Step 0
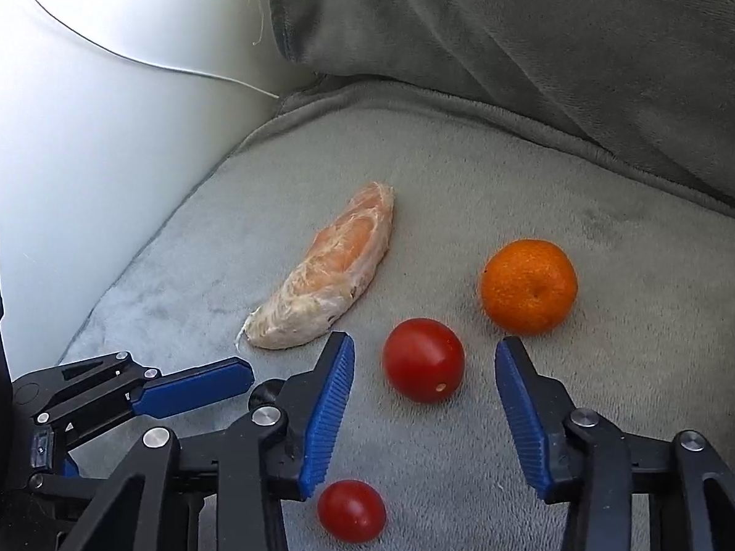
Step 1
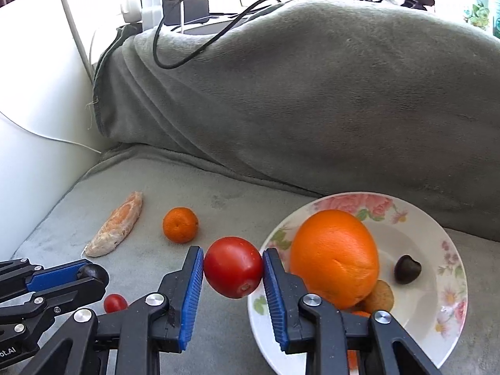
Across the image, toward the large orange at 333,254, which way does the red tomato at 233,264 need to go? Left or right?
Right
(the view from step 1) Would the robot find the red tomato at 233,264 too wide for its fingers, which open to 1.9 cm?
Yes
